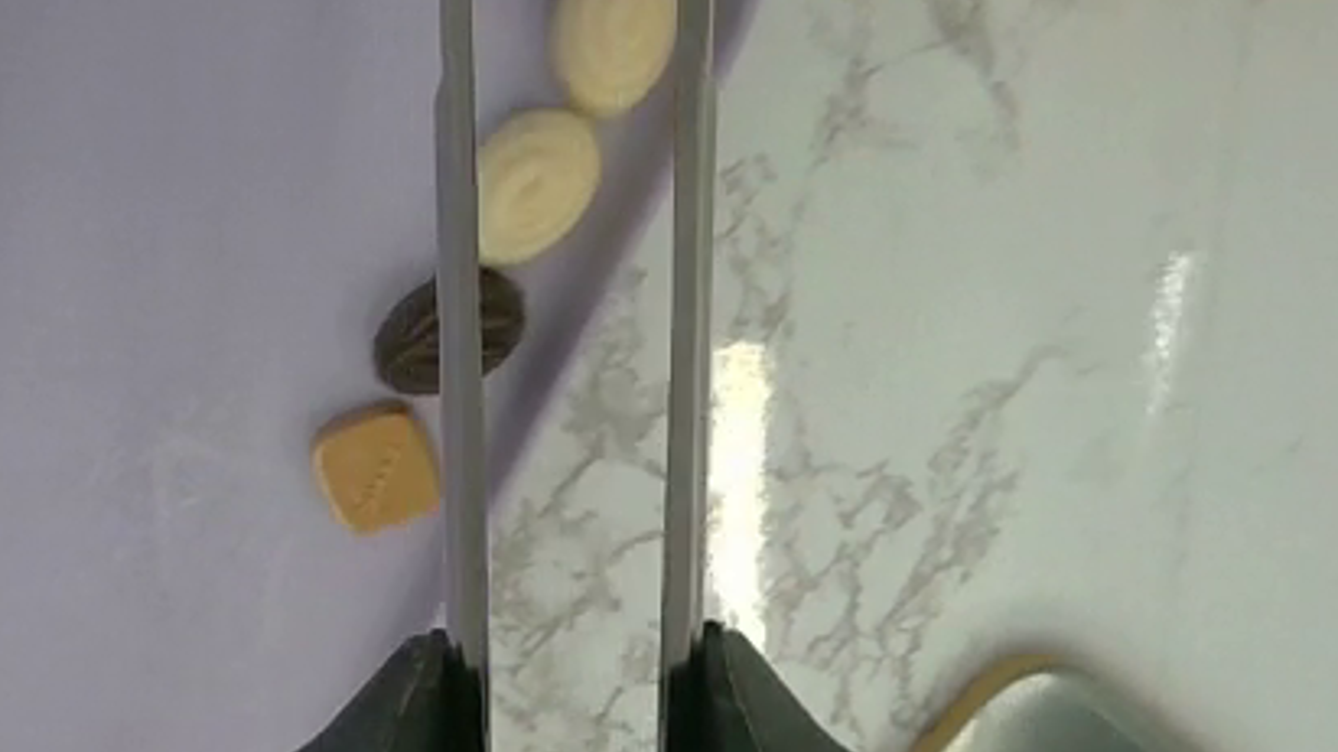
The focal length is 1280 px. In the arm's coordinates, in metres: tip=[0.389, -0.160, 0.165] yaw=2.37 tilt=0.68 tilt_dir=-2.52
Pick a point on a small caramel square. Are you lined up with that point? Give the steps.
Small caramel square: at (379, 473)
Where the gripper would land if lowered straight down: (491, 448)
Error right in the picture ~ -0.026 m
Error up in the picture ~ -0.004 m
Picture right, in the arm's axes = (cos(yaw), sin(yaw)) = (cos(2.37), sin(2.37)) = (-0.717, 0.697)
Picture up, in the arm's axes = (-sin(yaw), cos(yaw)) = (-0.697, -0.717)
Move = error right * picture right + error up * picture up = -0.026 * (-0.717, 0.697) + (-0.004) * (-0.697, -0.717) = (0.021, -0.015) m
Goal = tip + move = (0.389, -0.160) + (0.021, -0.015) = (0.410, -0.175) m
Distance to move = sqrt(0.021**2 + (-0.015)**2) = 0.026 m
Lined up (within 0.02 m)? 0.026 >= 0.02, so no
